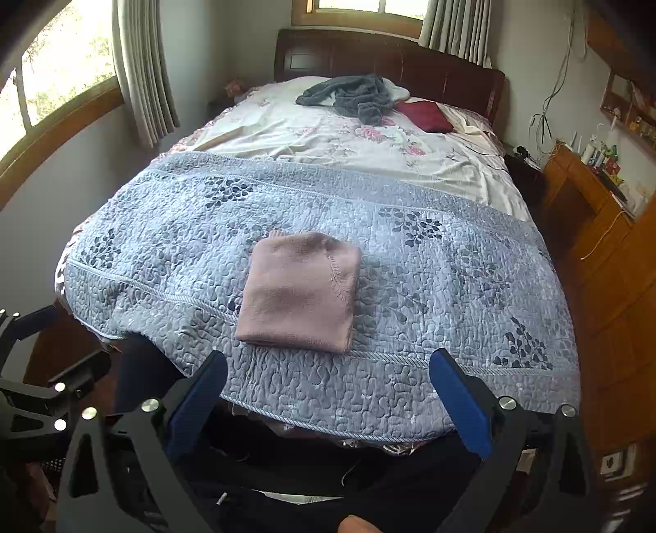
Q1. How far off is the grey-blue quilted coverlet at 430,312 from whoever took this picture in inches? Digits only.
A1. 20.0

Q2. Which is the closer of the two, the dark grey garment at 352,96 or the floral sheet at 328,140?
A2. floral sheet

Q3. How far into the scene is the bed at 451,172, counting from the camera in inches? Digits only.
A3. 35.1

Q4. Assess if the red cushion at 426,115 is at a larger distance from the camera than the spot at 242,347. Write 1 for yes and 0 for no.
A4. 1

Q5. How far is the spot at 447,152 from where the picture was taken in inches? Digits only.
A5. 40.2

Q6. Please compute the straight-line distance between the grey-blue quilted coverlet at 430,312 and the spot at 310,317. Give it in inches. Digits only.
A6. 10.1

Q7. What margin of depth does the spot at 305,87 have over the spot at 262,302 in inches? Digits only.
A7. 33.1

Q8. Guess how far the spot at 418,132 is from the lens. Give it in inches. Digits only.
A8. 44.3

